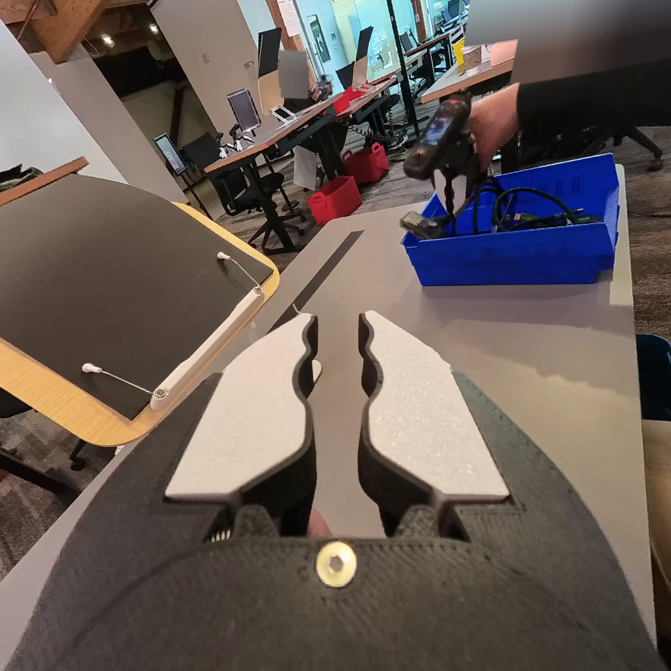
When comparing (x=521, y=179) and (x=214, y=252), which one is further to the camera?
(x=521, y=179)

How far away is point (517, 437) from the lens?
0.239 feet

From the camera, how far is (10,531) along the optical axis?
5.423 ft

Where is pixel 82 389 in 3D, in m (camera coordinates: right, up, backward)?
(-0.284, -0.062, -0.363)

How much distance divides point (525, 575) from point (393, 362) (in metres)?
0.057

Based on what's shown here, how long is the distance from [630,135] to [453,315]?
2.255 meters

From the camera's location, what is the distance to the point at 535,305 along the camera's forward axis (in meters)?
0.474

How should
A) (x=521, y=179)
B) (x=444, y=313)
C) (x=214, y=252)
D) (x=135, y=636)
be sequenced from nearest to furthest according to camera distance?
(x=135, y=636) < (x=214, y=252) < (x=444, y=313) < (x=521, y=179)

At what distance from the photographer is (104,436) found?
1.151 feet

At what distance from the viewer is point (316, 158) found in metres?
3.571

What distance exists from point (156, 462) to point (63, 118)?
5.345 m

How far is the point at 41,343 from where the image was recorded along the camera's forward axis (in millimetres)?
373

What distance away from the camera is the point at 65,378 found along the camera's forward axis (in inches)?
14.30

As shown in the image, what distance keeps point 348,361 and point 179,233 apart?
33.5cm

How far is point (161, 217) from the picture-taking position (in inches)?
19.95

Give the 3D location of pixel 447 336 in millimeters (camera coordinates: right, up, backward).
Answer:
(178, -2, -501)

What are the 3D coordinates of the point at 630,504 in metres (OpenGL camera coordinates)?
(0.257, -0.148, -0.272)

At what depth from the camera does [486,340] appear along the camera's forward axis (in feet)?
1.524

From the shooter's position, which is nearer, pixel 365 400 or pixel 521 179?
pixel 365 400

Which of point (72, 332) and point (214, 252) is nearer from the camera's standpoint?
point (72, 332)

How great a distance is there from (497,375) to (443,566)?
417 mm

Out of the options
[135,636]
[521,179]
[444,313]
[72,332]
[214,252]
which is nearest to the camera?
[135,636]

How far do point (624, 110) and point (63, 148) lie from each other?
5.124 metres
